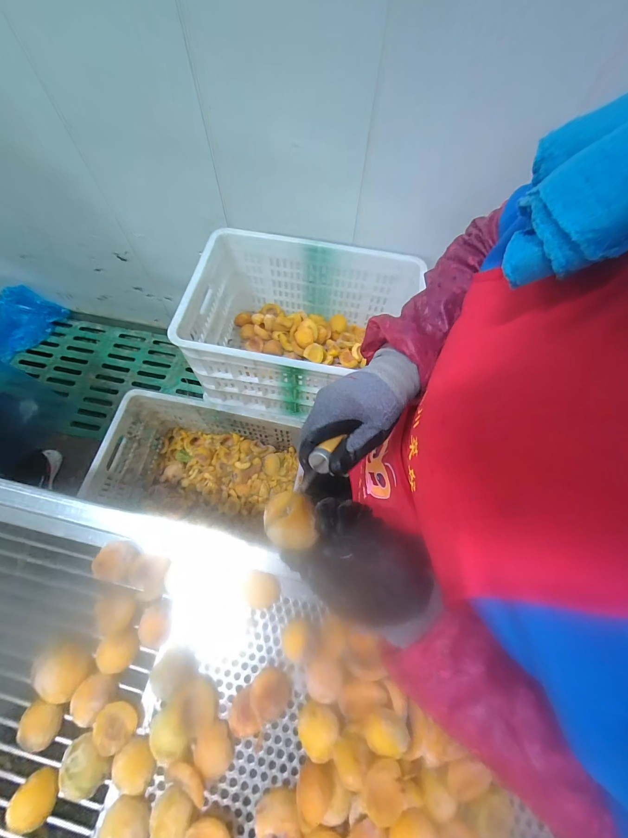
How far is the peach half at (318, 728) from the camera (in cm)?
42.1
